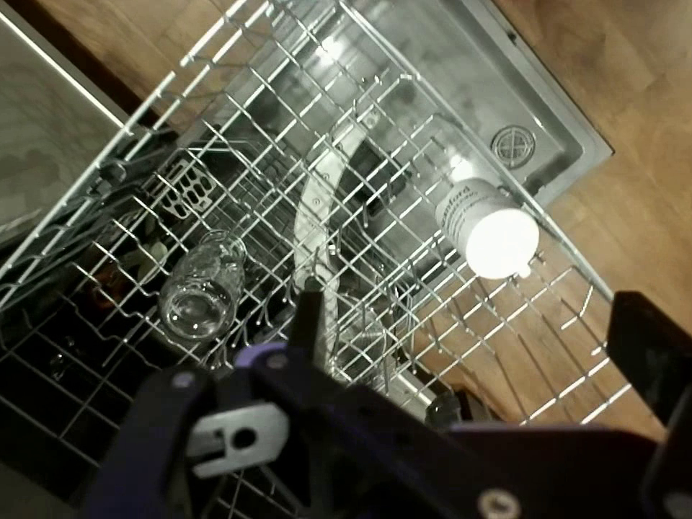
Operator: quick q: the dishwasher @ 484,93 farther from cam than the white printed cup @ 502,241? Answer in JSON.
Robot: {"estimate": true}
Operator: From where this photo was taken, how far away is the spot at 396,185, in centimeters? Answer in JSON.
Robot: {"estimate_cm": 65.2}
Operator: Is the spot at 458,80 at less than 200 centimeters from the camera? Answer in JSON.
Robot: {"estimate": true}
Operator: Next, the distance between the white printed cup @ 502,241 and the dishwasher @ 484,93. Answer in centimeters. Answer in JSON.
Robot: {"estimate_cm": 54.6}
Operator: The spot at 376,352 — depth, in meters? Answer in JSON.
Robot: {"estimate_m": 0.744}
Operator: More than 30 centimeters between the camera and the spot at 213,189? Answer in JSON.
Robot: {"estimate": true}
